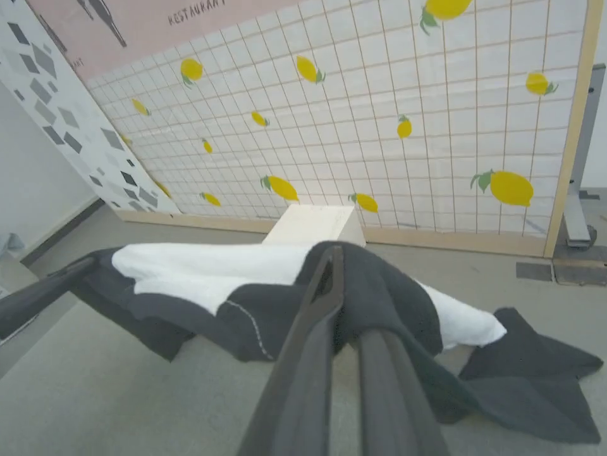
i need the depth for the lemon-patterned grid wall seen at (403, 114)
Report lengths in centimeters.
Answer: 60.7 centimeters
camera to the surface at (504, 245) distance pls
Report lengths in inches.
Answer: 27.5 inches
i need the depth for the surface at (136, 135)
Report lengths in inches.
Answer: 42.4 inches
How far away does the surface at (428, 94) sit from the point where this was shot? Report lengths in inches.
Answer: 21.9 inches
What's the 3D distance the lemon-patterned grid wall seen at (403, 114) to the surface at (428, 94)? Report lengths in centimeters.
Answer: 6.3 centimeters
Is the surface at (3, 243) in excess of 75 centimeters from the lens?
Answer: yep
